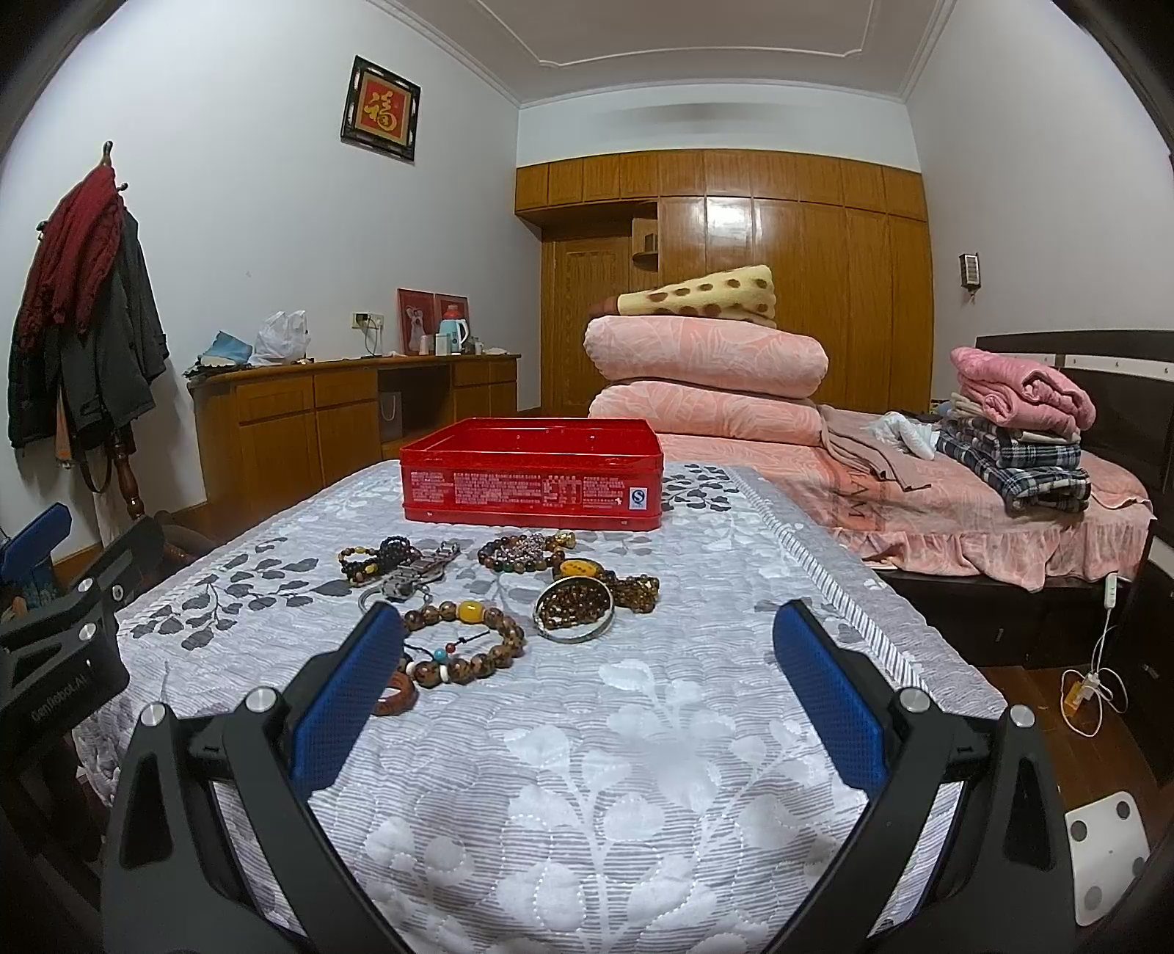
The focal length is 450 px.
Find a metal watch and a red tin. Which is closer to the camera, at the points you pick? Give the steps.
Metal watch: pixel (420, 568), depth ≈ 29.3 cm
Red tin: pixel (534, 486), depth ≈ 39.0 cm
Compare the depths: 29.3 < 39.0
Closer: metal watch
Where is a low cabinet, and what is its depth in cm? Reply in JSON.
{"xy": [330, 419], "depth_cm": 166.2}
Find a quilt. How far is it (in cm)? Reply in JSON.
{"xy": [659, 771], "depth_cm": 14.3}
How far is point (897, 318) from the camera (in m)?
2.751
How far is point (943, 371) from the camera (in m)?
2.542
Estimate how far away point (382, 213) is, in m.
2.198
